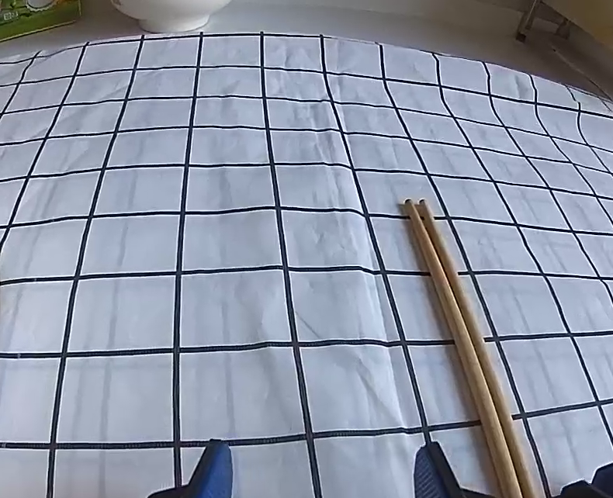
How far off is pixel (281,472) from whoever took this picture? No need to be exact. Tell me briefly. Pixel (281,472) appears at a camera distance of 15 centimeters.
Is pixel (318,478) or pixel (552,111) the nearer one? Tell me briefly. Depth-wise, of pixel (318,478) and pixel (552,111), the nearer is pixel (318,478).
I'm trying to tell which is farther from the camera, pixel (223,404) or pixel (424,226). Tell me briefly. Given pixel (223,404) and pixel (424,226), the farther one from the lens is pixel (424,226).
Which lies at the greater depth: pixel (136,175) or pixel (470,18)? Tell me briefly. For pixel (136,175) versus pixel (470,18), the deeper object is pixel (470,18).
what is distance between pixel (552,111) and pixel (281,472)
No need to be exact. Tell me briefly. From pixel (552,111) to pixel (281,472) it is 38 centimeters.
